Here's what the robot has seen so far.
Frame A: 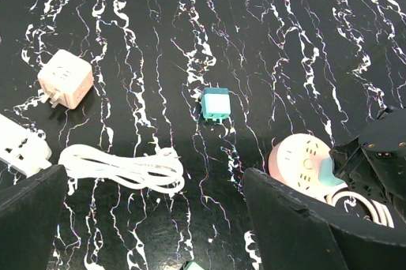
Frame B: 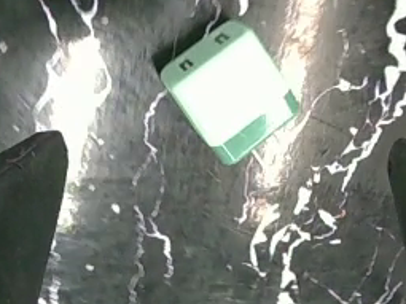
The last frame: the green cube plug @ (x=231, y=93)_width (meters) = 0.041
